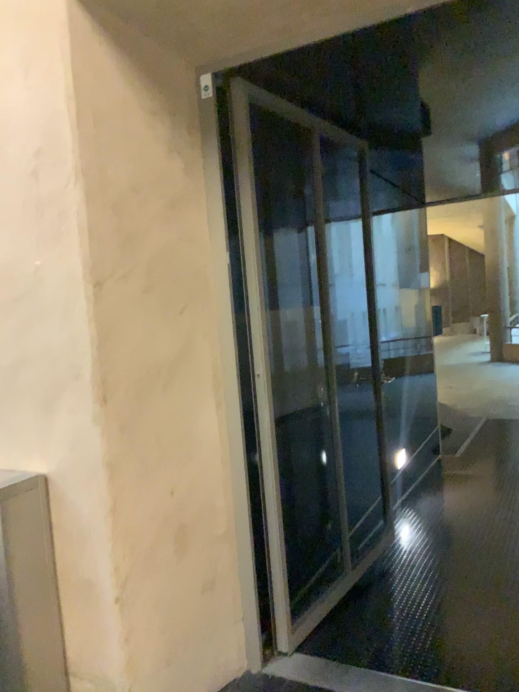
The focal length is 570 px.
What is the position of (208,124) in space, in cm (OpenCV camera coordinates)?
(-21, -88, 237)

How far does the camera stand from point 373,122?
3.55 m

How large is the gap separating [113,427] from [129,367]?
218 millimetres

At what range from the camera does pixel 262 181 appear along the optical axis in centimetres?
265

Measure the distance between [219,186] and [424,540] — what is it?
96.5 inches

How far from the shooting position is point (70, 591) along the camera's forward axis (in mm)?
2104

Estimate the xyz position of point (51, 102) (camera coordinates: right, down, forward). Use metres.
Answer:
(-0.71, -0.81, 1.96)

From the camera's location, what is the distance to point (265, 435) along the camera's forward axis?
2463 millimetres

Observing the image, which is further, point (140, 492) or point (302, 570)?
point (302, 570)

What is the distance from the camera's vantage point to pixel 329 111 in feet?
10.5

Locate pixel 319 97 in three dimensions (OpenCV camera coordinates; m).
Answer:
(0.32, -1.29, 3.06)

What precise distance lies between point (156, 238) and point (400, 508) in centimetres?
249

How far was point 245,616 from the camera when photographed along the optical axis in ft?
8.10

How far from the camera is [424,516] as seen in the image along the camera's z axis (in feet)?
12.2

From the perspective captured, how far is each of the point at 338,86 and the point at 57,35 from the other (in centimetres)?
172

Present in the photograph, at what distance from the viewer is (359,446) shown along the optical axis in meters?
3.45

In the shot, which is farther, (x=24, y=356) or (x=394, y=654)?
(x=394, y=654)

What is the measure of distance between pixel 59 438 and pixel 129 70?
1360 mm

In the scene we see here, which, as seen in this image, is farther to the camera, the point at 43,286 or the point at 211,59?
the point at 211,59

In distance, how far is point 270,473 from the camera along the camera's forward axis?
2.48m

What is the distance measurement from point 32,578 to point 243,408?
3.33ft

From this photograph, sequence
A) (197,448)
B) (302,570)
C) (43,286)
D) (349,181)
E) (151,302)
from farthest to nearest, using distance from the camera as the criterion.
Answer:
1. (349,181)
2. (302,570)
3. (197,448)
4. (151,302)
5. (43,286)

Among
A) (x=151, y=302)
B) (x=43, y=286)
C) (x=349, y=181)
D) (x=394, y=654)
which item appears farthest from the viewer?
(x=349, y=181)
